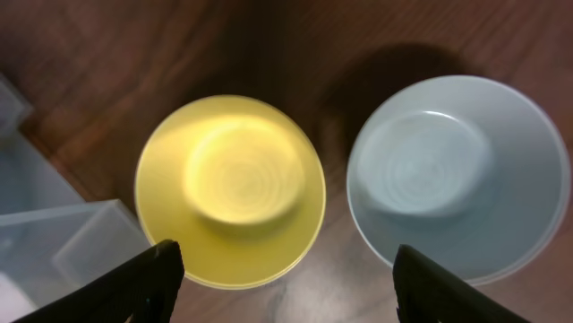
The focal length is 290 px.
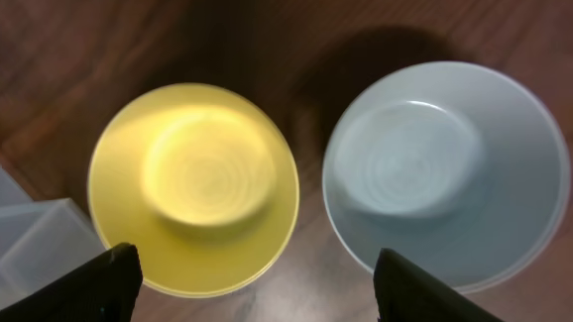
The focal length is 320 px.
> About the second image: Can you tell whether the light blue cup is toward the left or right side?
right
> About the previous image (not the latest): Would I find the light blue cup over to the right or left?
right
